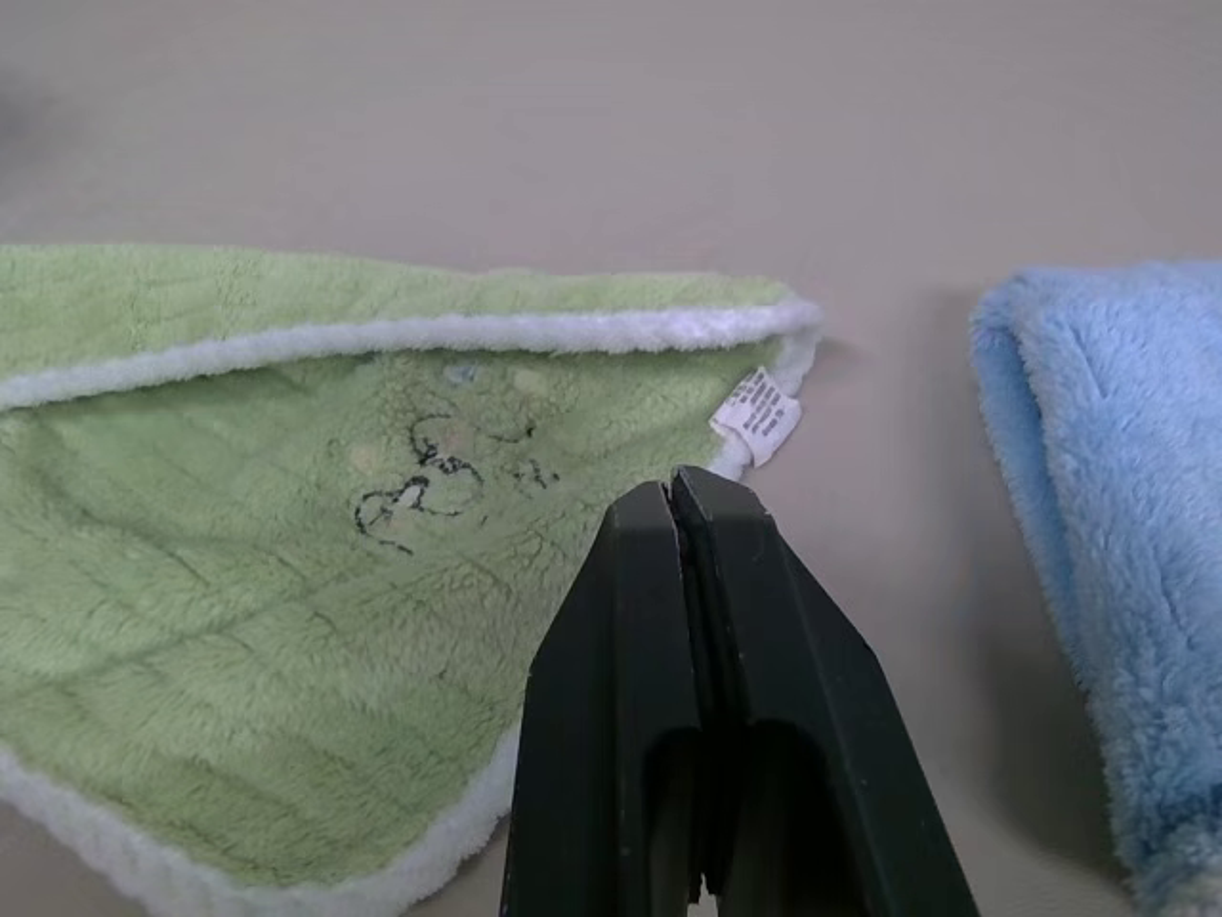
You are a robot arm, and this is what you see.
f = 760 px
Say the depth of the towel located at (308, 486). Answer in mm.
Roughly 182 mm.
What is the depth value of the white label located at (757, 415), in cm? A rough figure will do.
I'd estimate 18 cm.
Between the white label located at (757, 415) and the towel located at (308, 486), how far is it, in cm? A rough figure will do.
About 11 cm, straight-line.
